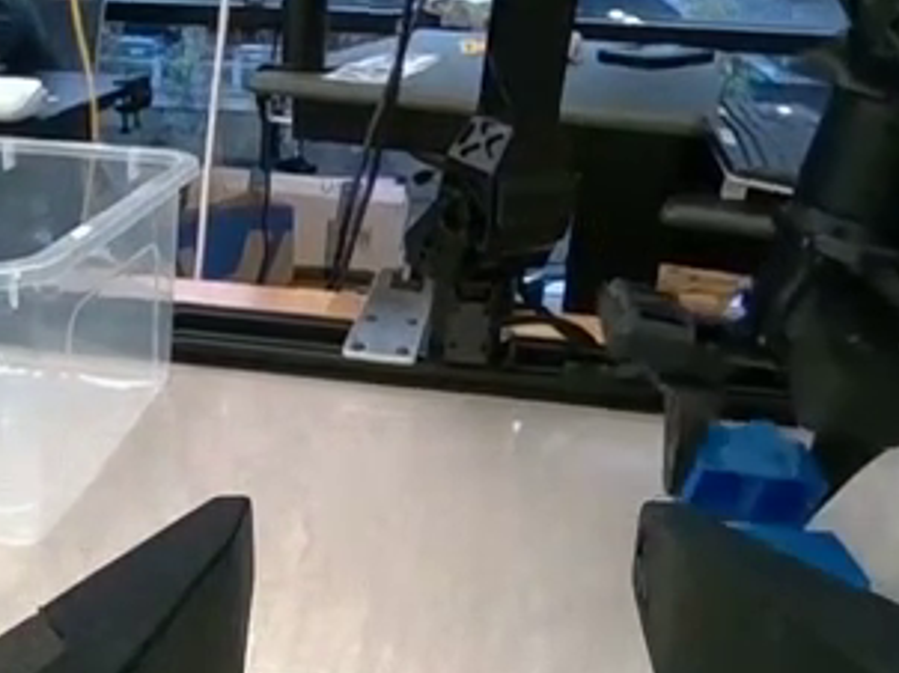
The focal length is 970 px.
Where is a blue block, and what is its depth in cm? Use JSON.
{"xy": [754, 483], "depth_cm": 45.1}
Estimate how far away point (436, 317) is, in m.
0.65
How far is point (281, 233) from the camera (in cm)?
271.1
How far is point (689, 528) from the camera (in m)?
0.09
